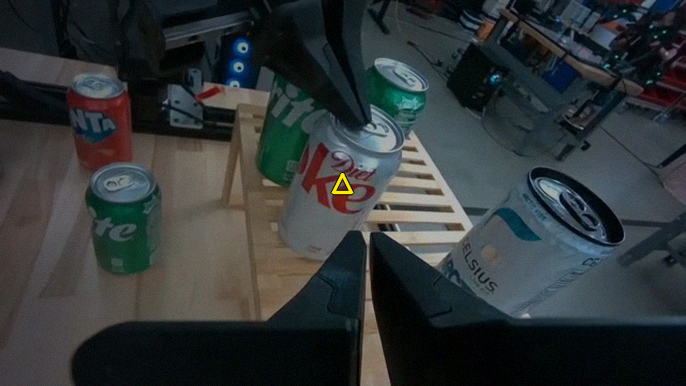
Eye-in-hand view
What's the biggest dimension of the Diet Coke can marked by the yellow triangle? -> 126 millimetres
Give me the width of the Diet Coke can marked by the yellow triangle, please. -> 60 millimetres
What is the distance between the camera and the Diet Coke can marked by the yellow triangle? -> 223 millimetres
